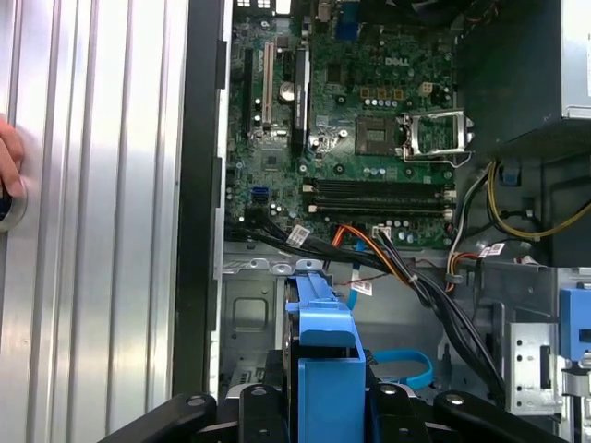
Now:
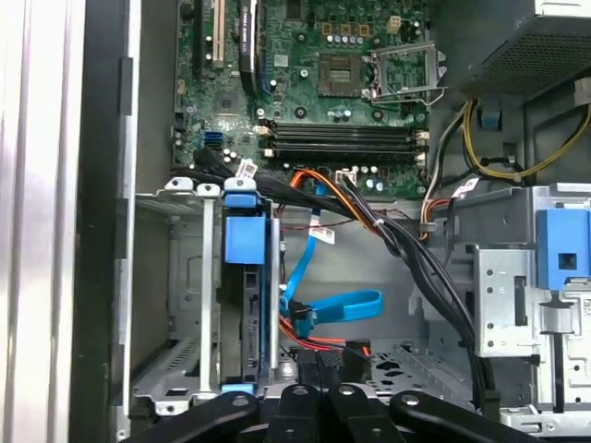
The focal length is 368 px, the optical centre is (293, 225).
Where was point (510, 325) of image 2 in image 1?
[536, 388]
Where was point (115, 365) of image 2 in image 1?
hidden
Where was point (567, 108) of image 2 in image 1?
[584, 173]
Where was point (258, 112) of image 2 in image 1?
[300, 168]
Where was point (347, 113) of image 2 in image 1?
[382, 170]
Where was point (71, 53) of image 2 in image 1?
[128, 109]
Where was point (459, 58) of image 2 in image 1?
[487, 129]
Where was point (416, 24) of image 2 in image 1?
[446, 89]
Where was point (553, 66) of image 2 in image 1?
[572, 144]
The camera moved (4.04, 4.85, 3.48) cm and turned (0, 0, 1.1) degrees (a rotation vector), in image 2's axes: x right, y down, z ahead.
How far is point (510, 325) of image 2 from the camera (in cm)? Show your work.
In image 1: (536, 388)
Lens distortion: small
With the camera's turn undone = (536, 388) rotated by (0, 0, -1.1) degrees = (539, 383)
Parallax in y = 383 - 325 = 58 px
Pixels from centre = 383 - 225 = 158 px
Depth = (focal length · move down - pixels from centre · move ahead) / parallax = (368 · 4.85 - 158 · 3.48) / 58 = (1784.8 - 549.84) / 58 = 1234.96 / 58 = 21.3 cm
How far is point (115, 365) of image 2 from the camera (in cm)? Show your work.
In image 1: hidden, so can't triangulate
Depth ≈ 18.8 cm
